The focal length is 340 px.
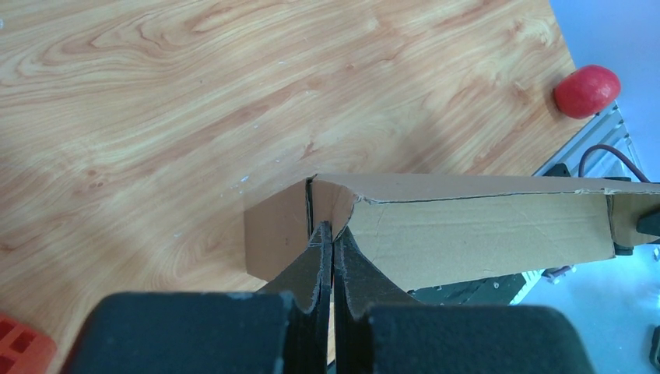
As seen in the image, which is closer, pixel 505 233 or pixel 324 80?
pixel 505 233

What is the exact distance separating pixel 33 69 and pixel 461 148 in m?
0.452

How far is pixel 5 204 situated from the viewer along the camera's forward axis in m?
0.254

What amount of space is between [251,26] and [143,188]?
7.52 inches

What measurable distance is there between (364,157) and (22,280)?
0.322 metres

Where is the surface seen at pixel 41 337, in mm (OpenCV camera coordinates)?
(-211, 105, 238)

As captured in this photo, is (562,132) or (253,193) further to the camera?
(562,132)

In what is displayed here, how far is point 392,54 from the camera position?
1.355 feet

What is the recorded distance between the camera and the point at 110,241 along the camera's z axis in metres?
0.280

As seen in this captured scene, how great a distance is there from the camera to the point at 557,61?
1.813ft

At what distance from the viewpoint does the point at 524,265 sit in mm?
223

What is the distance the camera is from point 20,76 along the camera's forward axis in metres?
0.262

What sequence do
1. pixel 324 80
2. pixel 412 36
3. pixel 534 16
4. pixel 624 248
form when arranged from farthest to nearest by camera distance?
pixel 534 16 > pixel 412 36 > pixel 324 80 > pixel 624 248

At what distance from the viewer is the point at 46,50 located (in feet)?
0.885

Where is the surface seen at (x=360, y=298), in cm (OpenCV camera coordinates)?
(0.5, 2.3, 7.3)

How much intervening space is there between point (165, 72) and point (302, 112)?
13.4 cm

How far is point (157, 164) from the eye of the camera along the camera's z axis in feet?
0.980

